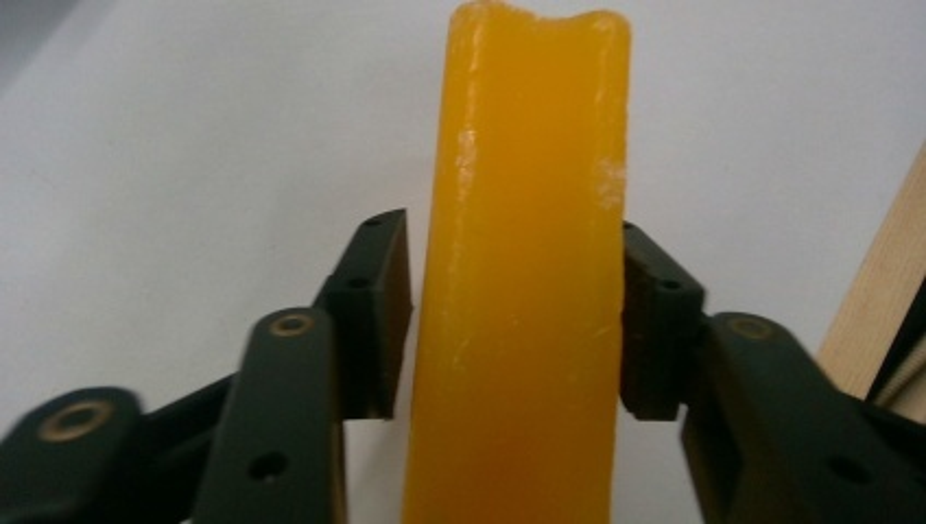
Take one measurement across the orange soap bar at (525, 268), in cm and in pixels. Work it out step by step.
Real span ≈ 3.2 cm
Edges: (426, 260), (622, 276)
Span in the image = sqrt((622 - 426)^2 + (276 - 260)^2) = 197 px
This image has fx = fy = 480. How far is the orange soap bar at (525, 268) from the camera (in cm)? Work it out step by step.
Depth = focal length * real span / span in the image = 480 * 3.2 / 197 = 7.8 cm
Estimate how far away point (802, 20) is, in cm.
15.6
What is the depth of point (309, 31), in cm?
14.7
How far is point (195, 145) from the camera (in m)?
0.14
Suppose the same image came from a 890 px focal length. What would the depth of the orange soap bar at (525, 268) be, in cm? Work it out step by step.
Depth = focal length * real span / span in the image = 890 * 3.2 / 197 = 14.5 cm
